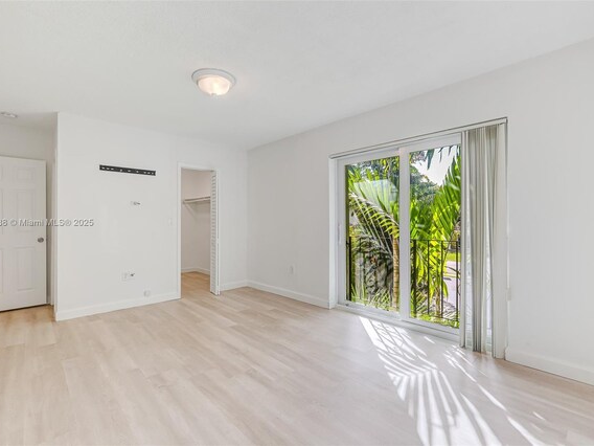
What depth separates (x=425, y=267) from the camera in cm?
329

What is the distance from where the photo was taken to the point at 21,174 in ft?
13.5

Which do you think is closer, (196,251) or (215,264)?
(215,264)

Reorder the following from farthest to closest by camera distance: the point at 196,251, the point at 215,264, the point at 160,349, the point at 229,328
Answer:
the point at 196,251
the point at 215,264
the point at 229,328
the point at 160,349

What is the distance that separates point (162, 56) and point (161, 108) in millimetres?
1222

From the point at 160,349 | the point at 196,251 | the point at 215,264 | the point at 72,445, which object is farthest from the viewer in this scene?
the point at 196,251

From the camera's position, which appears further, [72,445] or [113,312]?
[113,312]

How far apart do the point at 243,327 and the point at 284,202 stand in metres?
2.14

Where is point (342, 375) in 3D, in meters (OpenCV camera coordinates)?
(0.35, 1.19, 2.32)

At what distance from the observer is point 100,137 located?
391cm

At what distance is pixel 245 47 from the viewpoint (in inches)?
89.9

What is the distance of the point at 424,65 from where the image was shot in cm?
257

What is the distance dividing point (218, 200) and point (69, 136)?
211cm

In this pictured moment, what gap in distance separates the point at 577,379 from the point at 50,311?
5.68 meters

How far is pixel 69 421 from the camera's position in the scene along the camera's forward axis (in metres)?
1.76

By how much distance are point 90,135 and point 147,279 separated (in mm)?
2075

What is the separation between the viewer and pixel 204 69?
8.46ft

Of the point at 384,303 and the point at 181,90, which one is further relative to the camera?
the point at 384,303

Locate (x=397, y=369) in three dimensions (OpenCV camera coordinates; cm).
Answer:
(82, 119, 243)

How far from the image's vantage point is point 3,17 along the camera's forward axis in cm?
192

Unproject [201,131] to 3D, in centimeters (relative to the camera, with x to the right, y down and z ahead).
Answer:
(-143, -136, 441)

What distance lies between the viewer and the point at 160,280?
4454mm

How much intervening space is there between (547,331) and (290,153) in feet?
12.2
